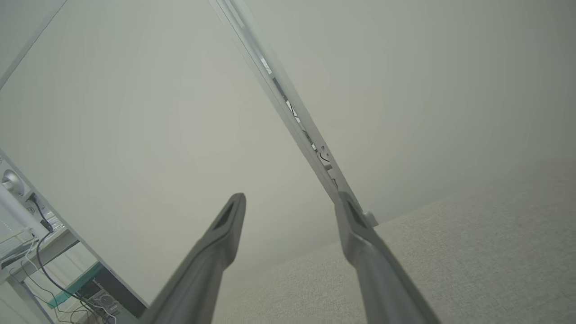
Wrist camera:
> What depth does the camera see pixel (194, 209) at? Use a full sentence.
Relative to the camera, pixel (194, 209) sits at a depth of 30.5 in.
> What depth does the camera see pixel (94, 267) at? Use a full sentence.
Relative to the camera, pixel (94, 267) sits at a depth of 57.3 in.
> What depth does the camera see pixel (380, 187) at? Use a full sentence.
Relative to the camera, pixel (380, 187) sits at a depth of 26.6 in.
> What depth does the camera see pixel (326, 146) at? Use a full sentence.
Relative to the camera, pixel (326, 146) sits at a depth of 25.7 in.
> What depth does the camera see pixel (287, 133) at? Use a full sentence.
Relative to the camera, pixel (287, 133) sits at a depth of 25.6 in.
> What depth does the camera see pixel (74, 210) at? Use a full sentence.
Relative to the camera, pixel (74, 210) sits at a depth of 32.9 in.
